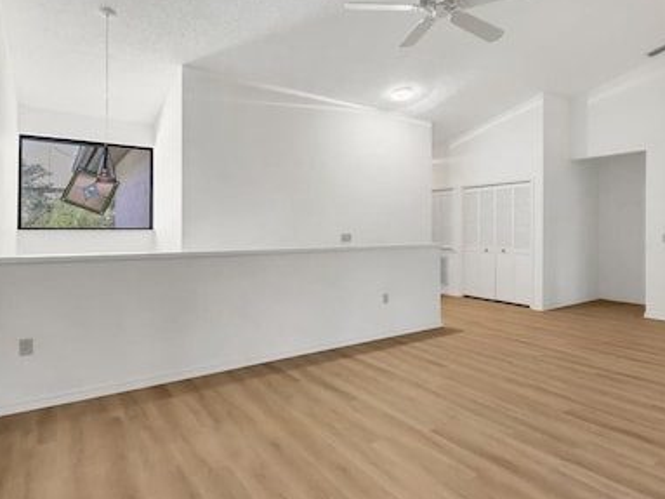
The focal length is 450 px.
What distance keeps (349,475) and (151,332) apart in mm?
2153

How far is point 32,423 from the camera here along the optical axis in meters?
3.12

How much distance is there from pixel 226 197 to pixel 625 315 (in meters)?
5.56

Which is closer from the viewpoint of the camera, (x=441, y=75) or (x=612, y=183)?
(x=441, y=75)

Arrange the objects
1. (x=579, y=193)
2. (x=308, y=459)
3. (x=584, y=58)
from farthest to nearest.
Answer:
(x=579, y=193) > (x=584, y=58) > (x=308, y=459)

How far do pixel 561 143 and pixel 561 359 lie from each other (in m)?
4.01

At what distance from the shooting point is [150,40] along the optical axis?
14.7ft

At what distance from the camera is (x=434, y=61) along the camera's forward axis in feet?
16.9

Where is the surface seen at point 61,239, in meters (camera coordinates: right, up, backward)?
(-3.67, 0.16, -6.96)

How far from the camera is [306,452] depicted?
96.9 inches

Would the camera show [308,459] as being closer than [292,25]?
Yes

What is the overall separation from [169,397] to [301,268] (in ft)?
5.09

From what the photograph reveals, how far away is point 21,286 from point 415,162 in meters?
5.21

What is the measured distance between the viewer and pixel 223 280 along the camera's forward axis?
13.2ft

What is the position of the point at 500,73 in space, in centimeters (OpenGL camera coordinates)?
(226, 234, -560)

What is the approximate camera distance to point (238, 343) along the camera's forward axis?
4104 millimetres

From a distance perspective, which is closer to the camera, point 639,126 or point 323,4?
point 323,4

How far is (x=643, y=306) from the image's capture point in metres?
6.38

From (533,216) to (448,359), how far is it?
3.49 meters

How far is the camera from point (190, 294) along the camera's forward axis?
3.90 m

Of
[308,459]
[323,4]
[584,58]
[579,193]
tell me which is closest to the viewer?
[308,459]

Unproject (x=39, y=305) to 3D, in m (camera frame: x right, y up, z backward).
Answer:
(-1.90, -0.36, -3.37)

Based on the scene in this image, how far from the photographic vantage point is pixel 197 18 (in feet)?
13.4
